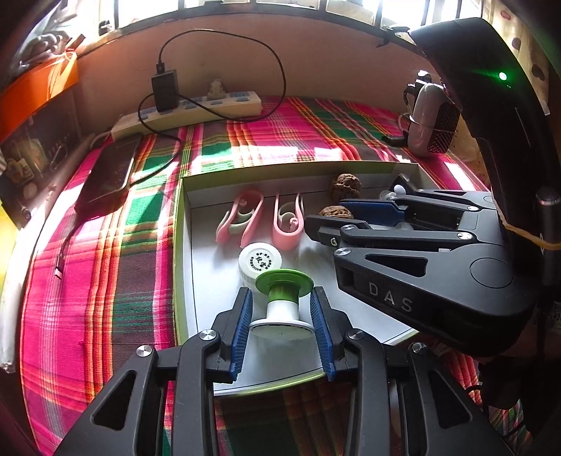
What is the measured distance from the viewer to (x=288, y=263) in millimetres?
151

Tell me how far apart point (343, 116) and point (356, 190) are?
27.0 centimetres

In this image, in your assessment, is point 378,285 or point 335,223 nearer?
point 378,285

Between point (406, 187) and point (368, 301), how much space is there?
154 mm

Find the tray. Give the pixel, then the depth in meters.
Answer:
(182, 225), 0.135 meters

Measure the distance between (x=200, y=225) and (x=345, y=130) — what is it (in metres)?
0.272

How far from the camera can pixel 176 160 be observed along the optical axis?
220mm

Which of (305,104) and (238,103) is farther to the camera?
(305,104)

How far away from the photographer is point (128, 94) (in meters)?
0.284

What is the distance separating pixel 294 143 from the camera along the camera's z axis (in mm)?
256

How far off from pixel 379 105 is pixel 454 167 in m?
0.260

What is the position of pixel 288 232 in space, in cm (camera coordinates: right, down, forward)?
(0.6, -0.5, 15.6)

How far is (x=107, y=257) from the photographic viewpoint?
0.455 ft

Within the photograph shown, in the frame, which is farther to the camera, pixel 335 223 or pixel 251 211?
pixel 251 211

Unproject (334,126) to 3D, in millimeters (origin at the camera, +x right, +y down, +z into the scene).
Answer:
(88, -184, 312)

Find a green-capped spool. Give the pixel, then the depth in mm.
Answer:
[283,303], 105 mm

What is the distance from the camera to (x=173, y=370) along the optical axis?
6.3 cm

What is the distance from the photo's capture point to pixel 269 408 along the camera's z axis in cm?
9.4

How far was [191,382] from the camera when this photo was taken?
0.053 meters
